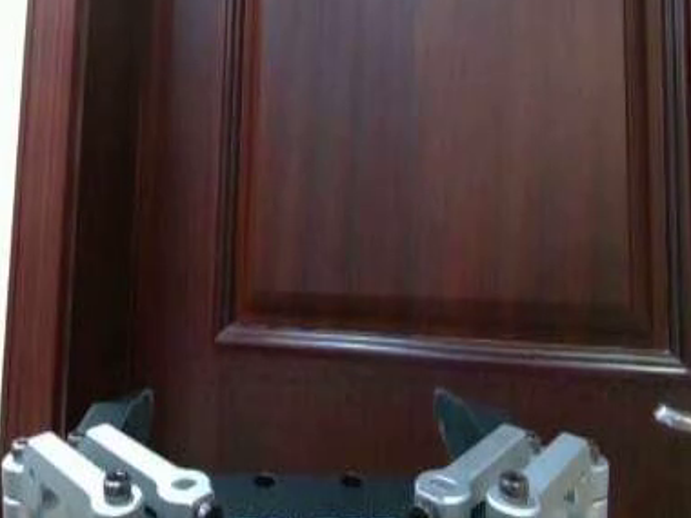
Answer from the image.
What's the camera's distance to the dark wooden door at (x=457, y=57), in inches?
22.2
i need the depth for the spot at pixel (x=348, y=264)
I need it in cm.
57.8
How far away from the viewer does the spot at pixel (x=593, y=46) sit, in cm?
53.3
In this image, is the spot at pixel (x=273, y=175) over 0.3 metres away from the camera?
yes
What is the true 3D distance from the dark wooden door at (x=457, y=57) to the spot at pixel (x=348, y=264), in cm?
18.0
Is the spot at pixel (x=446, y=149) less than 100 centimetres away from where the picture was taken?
yes
